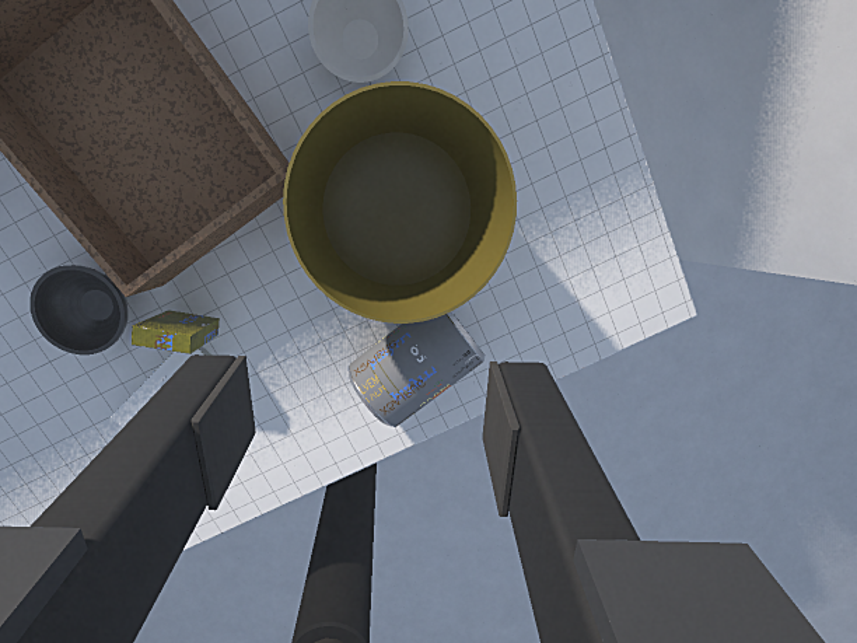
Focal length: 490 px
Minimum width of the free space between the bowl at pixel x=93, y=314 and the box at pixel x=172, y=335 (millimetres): 25
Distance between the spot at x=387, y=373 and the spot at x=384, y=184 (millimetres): 174
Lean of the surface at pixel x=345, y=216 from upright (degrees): 90
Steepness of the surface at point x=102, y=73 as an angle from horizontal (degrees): 0
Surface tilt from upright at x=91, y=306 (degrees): 90
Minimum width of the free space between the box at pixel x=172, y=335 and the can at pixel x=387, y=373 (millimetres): 132
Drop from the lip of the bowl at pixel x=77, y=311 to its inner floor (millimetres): 30
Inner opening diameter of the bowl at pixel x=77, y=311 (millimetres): 74
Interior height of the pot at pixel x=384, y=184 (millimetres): 129
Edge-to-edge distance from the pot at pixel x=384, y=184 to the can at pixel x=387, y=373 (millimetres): 10
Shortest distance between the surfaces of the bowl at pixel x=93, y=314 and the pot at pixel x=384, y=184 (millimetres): 186
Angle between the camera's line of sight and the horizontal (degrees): 77
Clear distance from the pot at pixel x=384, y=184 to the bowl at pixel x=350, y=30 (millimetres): 34
